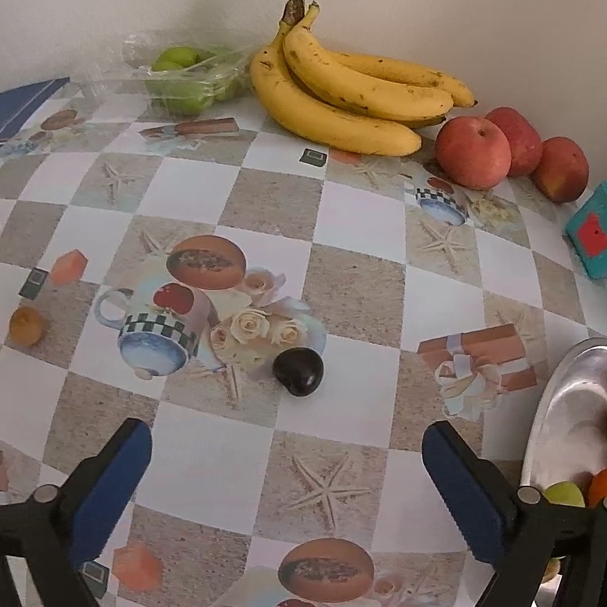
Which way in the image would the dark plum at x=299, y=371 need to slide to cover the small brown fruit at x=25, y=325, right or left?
left
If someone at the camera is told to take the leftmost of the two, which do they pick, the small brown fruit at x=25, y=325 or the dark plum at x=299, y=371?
the small brown fruit
